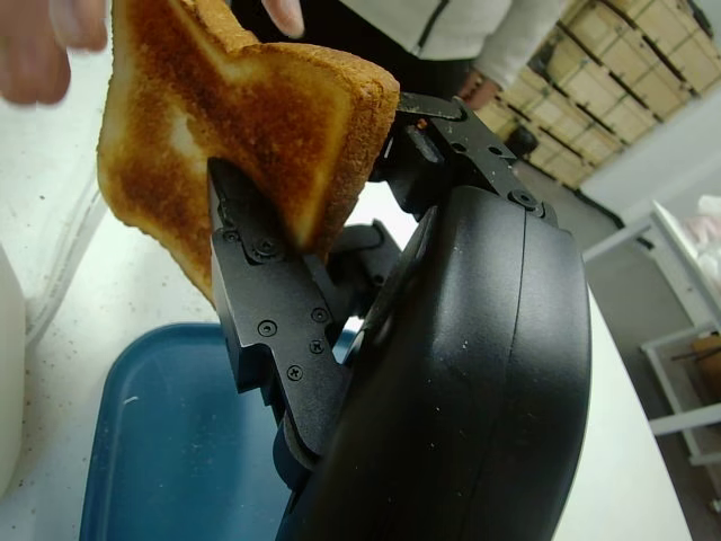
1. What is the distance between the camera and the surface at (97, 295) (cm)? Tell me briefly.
About 18.8 cm from the camera.
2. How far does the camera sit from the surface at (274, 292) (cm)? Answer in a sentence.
It's roughly 7.2 cm from the lens.
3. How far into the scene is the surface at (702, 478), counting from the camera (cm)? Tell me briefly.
151.1 cm, roughly.
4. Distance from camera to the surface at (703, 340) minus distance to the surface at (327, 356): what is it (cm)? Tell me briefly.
Approximately 178.3 cm.
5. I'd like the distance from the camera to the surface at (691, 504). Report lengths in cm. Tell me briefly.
Around 137.6 cm.
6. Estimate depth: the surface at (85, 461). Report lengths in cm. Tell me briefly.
Around 14.9 cm.
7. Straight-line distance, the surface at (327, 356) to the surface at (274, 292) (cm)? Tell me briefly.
roughly 1.8 cm
